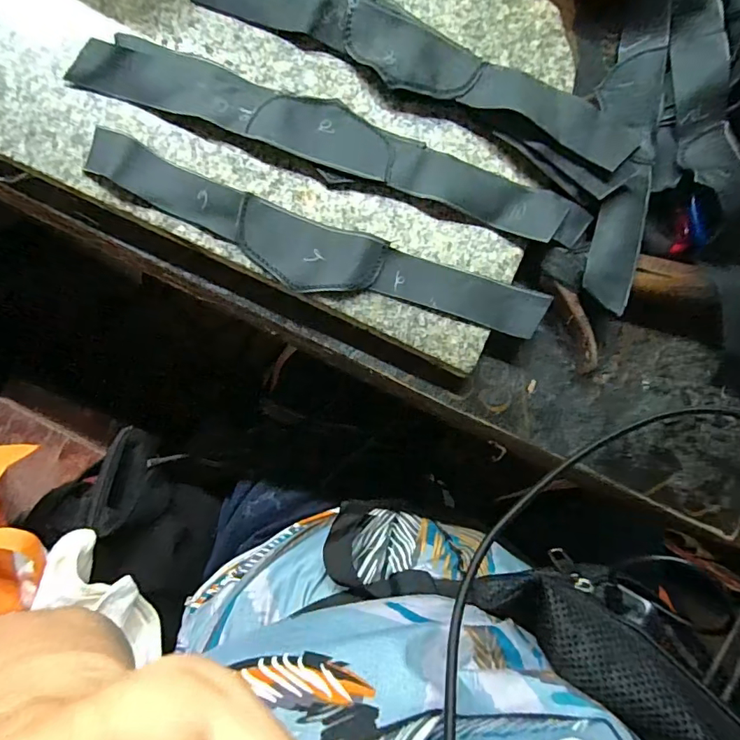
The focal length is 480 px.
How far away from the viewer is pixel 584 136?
288 mm

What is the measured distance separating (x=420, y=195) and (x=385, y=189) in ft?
0.073

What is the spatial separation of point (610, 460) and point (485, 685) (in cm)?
15.1

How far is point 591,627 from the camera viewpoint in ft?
0.918

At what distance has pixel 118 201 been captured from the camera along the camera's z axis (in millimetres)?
287

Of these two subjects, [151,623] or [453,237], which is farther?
[151,623]

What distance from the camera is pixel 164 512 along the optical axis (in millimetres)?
430

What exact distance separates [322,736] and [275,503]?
25.0 centimetres

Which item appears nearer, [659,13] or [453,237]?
[453,237]

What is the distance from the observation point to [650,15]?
33.9 centimetres

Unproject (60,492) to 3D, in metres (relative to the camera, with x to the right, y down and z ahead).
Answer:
(-0.295, 0.117, 0.456)

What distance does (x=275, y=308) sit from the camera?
0.308 metres

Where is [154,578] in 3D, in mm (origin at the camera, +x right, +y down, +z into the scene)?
(-184, 178, 408)

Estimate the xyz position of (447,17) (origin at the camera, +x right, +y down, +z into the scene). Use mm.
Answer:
(52, -235, 319)

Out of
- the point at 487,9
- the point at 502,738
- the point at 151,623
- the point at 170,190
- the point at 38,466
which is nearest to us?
the point at 502,738

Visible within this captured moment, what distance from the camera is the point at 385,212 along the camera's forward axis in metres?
0.299

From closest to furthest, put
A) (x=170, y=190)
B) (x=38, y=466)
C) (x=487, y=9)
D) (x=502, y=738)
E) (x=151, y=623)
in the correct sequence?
1. (x=502, y=738)
2. (x=170, y=190)
3. (x=487, y=9)
4. (x=151, y=623)
5. (x=38, y=466)

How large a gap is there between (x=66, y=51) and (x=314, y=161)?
0.557ft

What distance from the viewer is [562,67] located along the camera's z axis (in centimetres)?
32.1

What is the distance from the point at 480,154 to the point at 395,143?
0.057 metres

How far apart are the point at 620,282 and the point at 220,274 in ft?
0.813

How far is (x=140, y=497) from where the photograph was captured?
1.382 feet

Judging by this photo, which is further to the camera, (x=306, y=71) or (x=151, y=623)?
(x=151, y=623)
